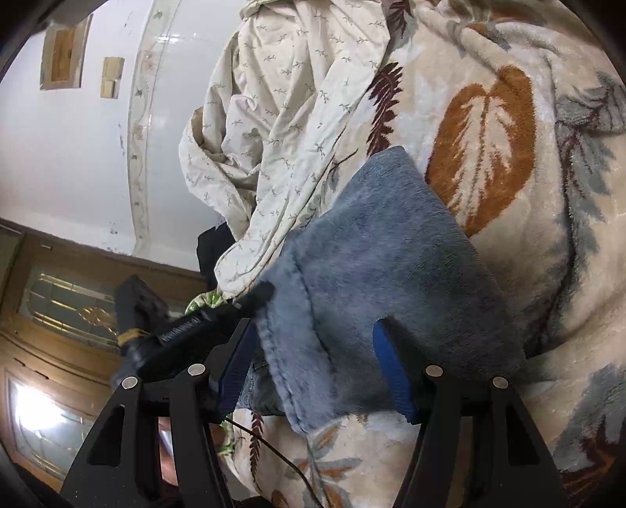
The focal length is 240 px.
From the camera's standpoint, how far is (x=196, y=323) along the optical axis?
155mm

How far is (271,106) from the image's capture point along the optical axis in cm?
38.6

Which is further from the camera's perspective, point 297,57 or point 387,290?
point 297,57

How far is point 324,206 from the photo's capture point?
31.2 centimetres

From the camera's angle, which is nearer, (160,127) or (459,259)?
(459,259)

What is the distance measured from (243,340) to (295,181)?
1.053 ft

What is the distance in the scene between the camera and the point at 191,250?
51.32 inches

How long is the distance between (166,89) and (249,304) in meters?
0.801

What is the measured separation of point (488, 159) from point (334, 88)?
0.270 meters

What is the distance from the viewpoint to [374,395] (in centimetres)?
11.8

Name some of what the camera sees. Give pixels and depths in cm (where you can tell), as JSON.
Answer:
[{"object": "blanket", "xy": [508, 156]}, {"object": "folded pants", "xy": [383, 273], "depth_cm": 13.8}]

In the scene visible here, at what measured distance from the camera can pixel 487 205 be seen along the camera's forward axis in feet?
0.400

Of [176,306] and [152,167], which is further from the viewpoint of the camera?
[176,306]

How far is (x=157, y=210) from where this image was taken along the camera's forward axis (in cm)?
100.5

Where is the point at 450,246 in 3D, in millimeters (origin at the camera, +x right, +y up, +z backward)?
(72, 7, -109)

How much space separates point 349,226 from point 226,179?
415mm

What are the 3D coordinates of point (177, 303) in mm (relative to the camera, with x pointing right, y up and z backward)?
(-776, -252, -1234)

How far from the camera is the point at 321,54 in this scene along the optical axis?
276 mm
